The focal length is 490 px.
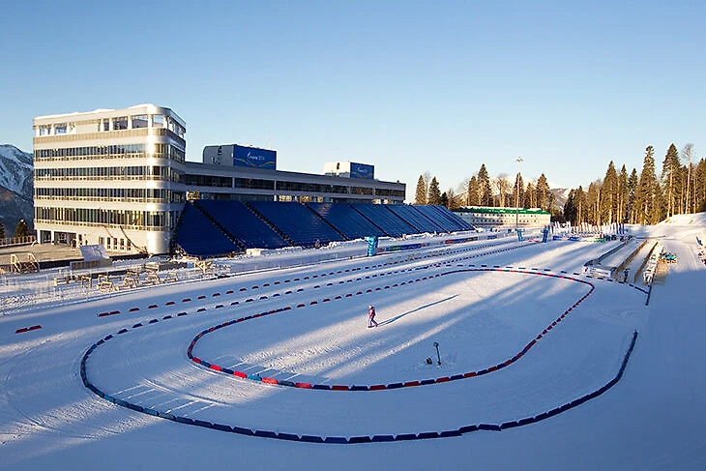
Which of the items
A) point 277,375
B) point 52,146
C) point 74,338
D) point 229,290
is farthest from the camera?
point 52,146

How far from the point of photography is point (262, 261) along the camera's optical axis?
1623 inches

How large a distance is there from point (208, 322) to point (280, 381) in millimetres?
8848

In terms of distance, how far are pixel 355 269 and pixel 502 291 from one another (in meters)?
13.5

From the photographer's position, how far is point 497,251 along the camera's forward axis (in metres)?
61.8

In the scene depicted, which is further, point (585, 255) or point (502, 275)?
point (585, 255)

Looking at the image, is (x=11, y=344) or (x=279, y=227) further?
(x=279, y=227)

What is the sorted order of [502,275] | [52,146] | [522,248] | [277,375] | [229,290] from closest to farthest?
[277,375]
[229,290]
[502,275]
[52,146]
[522,248]

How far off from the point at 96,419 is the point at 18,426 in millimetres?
1716

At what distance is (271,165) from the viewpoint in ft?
216

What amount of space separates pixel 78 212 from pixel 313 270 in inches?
1047

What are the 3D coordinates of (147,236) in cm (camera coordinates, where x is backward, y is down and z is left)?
(-4428, 9, 1875)

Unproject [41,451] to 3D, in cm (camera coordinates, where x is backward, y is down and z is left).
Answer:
(-1074, 477, 690)

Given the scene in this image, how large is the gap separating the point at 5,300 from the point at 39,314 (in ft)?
13.5

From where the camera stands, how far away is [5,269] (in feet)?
111

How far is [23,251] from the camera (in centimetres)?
4488

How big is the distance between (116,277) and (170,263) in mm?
4178

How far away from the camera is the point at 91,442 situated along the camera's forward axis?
11188mm

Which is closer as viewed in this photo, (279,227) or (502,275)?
(502,275)

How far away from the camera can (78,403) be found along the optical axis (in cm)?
1338

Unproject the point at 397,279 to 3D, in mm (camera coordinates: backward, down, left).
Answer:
(-37938, 3401, -3515)

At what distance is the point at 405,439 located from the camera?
38.5 feet

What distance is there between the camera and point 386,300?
2944cm
